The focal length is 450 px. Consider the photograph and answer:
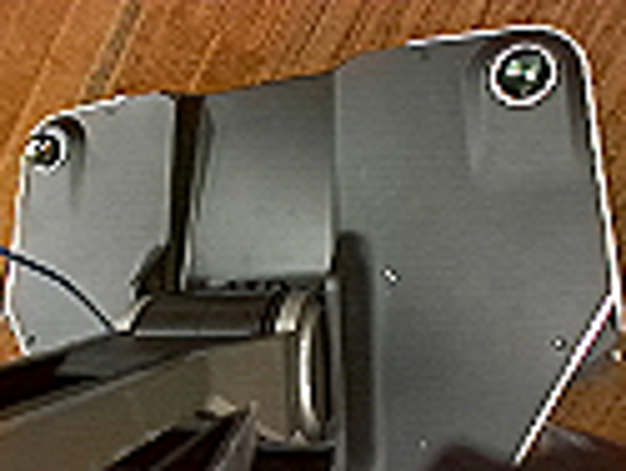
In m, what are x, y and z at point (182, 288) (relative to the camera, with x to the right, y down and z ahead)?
(-0.144, 0.058, 0.507)

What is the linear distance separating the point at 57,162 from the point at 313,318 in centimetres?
40.0

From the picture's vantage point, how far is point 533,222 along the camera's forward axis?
37.4cm

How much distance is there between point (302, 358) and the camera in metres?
0.340

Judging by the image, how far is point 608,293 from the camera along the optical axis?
35.0cm

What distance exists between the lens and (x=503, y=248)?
1.241ft

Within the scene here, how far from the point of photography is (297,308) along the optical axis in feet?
1.152

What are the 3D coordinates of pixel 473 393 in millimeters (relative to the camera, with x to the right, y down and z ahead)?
(132, 130, 368)

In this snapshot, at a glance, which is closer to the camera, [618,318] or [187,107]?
[618,318]

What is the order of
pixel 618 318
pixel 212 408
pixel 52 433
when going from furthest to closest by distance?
pixel 618 318
pixel 212 408
pixel 52 433

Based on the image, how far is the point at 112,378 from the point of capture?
188mm

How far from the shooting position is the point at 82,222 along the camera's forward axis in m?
0.540

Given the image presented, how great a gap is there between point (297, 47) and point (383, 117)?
0.374 meters

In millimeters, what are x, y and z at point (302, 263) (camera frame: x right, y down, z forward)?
(-10, 28, 460)

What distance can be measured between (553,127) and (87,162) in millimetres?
502

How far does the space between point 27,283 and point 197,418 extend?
1.406 feet

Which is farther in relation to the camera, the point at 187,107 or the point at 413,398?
the point at 187,107

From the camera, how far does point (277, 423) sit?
11.99 inches

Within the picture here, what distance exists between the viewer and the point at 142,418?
0.189 metres

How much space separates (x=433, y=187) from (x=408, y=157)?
0.120 feet

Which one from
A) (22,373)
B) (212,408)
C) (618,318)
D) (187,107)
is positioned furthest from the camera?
(187,107)

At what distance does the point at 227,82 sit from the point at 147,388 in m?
0.667
